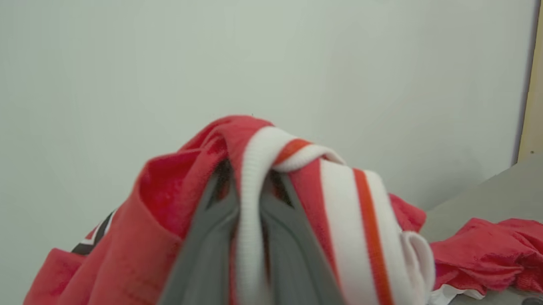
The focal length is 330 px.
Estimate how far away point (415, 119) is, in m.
1.009
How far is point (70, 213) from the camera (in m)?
0.556
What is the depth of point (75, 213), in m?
0.561
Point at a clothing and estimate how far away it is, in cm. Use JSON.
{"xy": [496, 256], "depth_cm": 44.8}
